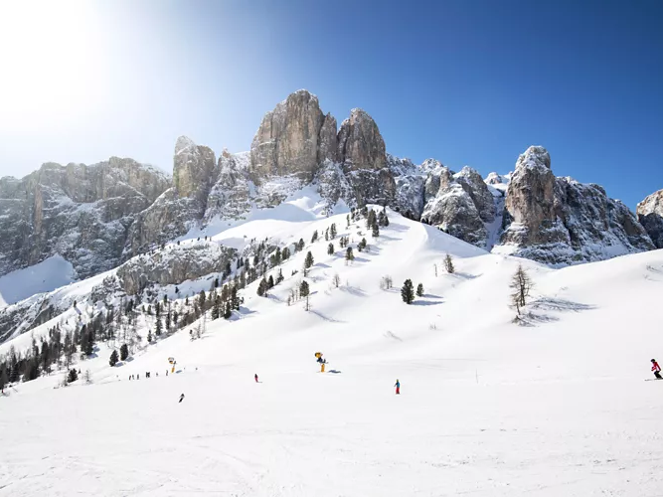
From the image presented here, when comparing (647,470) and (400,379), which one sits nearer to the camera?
(647,470)

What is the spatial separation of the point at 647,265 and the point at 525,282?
21890 millimetres

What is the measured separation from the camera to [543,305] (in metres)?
57.2

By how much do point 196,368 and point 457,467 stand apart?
160 feet

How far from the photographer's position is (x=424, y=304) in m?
72.7

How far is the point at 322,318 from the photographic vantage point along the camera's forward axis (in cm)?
7201

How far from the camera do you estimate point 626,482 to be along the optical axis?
10.5 metres

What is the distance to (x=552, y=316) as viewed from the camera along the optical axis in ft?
179

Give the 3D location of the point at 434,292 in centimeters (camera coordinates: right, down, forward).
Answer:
(2195, 960, 7880)

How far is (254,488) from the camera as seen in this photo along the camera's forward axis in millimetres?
12096

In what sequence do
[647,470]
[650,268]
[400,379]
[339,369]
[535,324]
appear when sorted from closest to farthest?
[647,470] < [400,379] < [339,369] < [535,324] < [650,268]

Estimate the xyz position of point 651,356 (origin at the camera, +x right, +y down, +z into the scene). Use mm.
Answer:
(27870, 9471, 32580)

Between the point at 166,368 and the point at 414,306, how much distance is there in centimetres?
4684

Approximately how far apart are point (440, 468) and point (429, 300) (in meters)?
64.3

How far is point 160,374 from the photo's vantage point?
2261 inches

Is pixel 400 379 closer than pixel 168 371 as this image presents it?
Yes

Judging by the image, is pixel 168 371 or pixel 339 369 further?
pixel 168 371

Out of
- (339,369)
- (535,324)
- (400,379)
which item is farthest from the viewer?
(535,324)

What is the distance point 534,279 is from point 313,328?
43.8 meters

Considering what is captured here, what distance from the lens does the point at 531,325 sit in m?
52.3

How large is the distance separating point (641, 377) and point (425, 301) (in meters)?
49.3

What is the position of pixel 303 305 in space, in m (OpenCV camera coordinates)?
(-6.15, 12.46, 78.80)

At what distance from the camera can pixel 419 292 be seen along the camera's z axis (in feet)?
249
